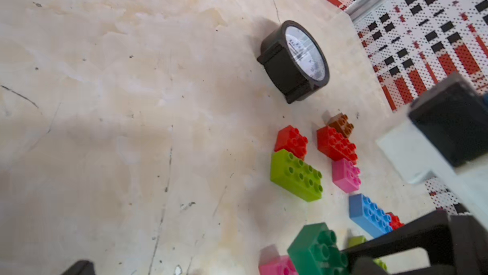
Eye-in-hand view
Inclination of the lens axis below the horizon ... 42°
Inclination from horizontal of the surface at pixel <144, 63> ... 0°
